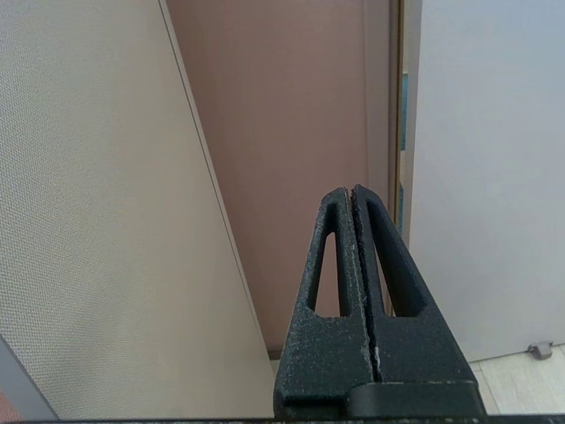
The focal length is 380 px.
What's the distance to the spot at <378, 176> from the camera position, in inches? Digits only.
25.7
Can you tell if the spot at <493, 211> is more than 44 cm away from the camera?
Yep.
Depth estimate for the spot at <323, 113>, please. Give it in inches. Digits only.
23.9
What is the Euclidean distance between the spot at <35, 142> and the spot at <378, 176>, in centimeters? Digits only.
52.7
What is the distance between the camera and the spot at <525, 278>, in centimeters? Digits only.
68.4
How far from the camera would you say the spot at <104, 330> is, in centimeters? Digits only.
26.1
